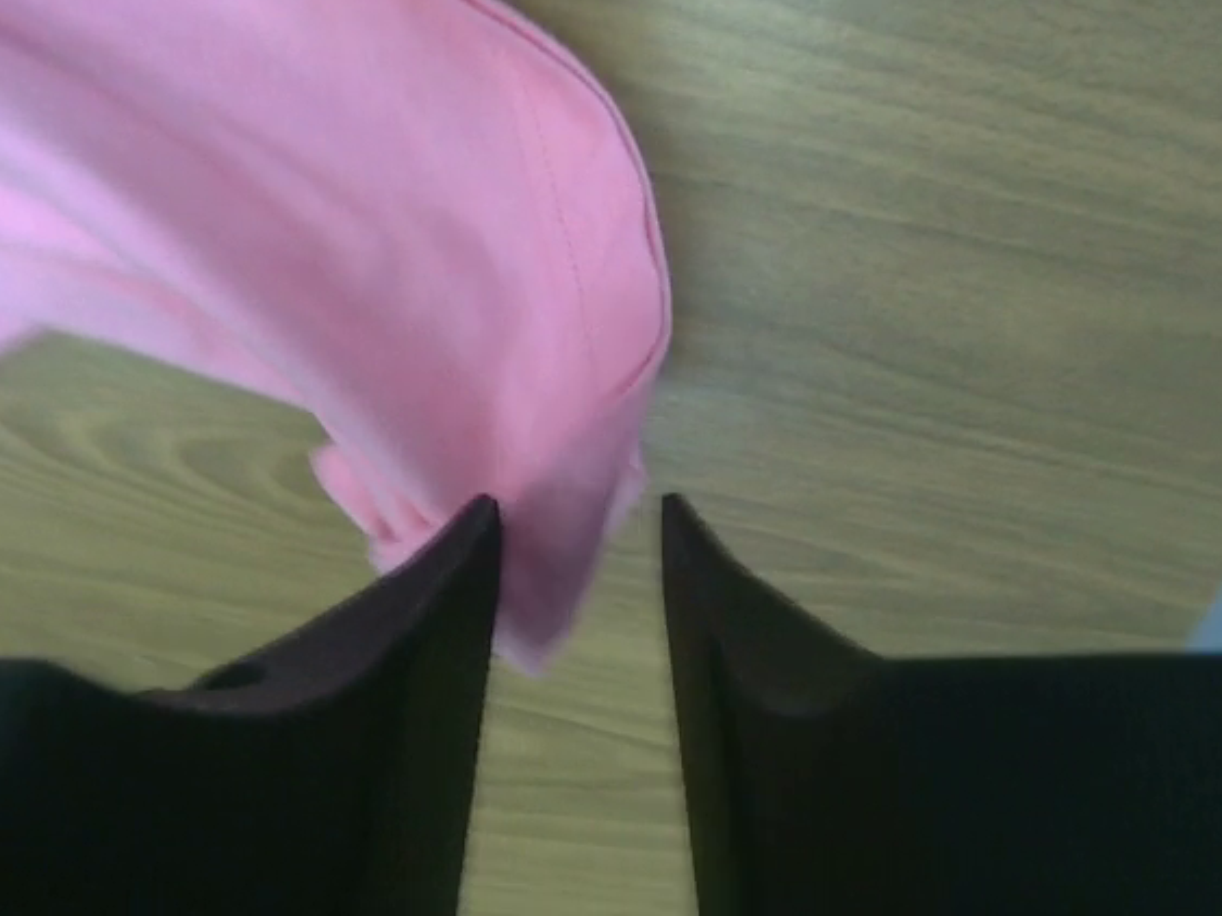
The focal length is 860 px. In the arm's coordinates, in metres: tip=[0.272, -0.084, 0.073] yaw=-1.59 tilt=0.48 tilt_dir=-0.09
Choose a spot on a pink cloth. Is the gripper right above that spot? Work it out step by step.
Pink cloth: pixel (239, 135)
Going straight down, the gripper lands at: (577, 445)
Offset right in the picture ≈ -0.065 m
Offset up in the picture ≈ 0.059 m
Picture right, in the arm's axes = (cos(yaw), sin(yaw)) = (cos(-1.59), sin(-1.59)) = (-0.019, -1.000)
Picture up, in the arm's axes = (-sin(yaw), cos(yaw)) = (1.000, -0.019)
Move = offset right × picture right + offset up × picture up = -0.065 × (-0.019, -1.000) + 0.059 × (1.000, -0.019) = (0.060, 0.064) m
Goal = tip + move = (0.272, -0.084) + (0.060, 0.064) = (0.332, -0.020) m
Distance to move = √(0.060² + 0.064²) = 0.088 m
Lined up (within 0.02 m)? 0.088 ≥ 0.02, so no
